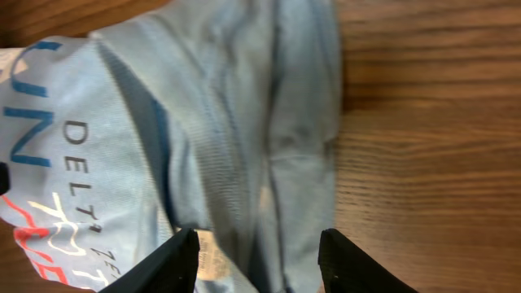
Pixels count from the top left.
1. Is the grey garment at pixel (199, 85) located on the left relative to the gripper in this image? True or false?
true
2. In the picture from the camera on the wrist, what's the up/down difference between the grey garment at pixel (199, 85) and the gripper's direction line? In cm, please. Answer in a sentence.
Nudge it 5.1 centimeters up.
3. Along the gripper's axis, how far is the grey garment at pixel (199, 85) ahead of the jaws? In cm, please. Answer in a sentence.
That'd be 2.6 centimeters.
